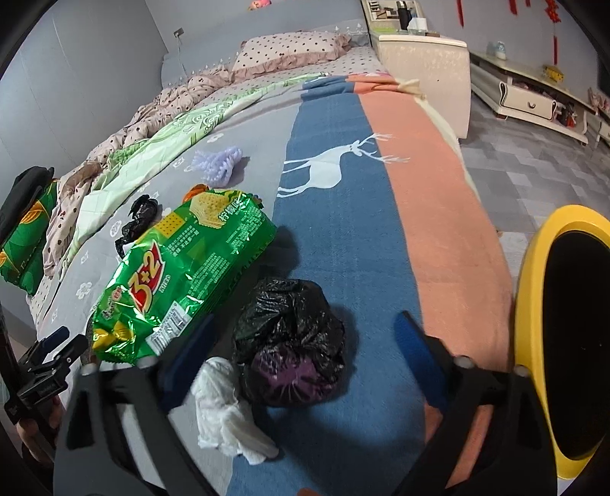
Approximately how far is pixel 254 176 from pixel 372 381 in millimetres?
302

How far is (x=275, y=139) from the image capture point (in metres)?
0.385

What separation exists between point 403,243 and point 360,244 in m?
0.037

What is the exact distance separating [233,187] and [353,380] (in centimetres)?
29.8

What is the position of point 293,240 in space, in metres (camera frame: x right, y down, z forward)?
(-0.012, -0.007, 0.223)

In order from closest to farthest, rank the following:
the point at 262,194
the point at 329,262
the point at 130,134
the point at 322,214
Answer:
1. the point at 329,262
2. the point at 322,214
3. the point at 262,194
4. the point at 130,134

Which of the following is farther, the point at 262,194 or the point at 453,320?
the point at 262,194

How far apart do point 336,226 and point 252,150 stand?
0.260m

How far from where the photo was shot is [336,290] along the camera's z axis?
177 millimetres

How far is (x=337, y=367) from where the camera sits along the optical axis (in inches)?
4.66

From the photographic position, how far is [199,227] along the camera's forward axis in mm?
161

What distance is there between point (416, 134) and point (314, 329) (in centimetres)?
30.1

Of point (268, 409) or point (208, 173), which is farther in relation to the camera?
point (208, 173)

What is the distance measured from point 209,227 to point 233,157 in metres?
0.223

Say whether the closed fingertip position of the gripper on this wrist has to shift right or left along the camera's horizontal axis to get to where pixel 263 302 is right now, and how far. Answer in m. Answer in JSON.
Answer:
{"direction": "left", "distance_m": 0.025}

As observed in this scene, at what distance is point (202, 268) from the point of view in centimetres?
14.9

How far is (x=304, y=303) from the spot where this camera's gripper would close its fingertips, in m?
0.011

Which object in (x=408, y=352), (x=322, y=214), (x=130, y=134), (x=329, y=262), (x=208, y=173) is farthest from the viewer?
(x=130, y=134)

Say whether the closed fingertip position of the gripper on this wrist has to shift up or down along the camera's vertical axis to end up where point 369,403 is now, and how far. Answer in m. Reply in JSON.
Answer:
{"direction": "down", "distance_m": 0.062}

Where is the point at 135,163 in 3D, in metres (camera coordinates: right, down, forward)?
(-0.585, -0.286, 0.606)

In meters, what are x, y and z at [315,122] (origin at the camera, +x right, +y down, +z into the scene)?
(0.017, -0.221, 0.373)

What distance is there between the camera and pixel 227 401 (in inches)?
4.54

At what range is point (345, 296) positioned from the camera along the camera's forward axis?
0.564 feet

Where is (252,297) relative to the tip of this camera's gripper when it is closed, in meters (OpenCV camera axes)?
(-0.032, -0.007, 0.004)

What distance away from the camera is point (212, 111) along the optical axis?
66.6cm

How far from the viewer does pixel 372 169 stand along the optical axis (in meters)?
0.248

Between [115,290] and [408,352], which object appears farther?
[115,290]
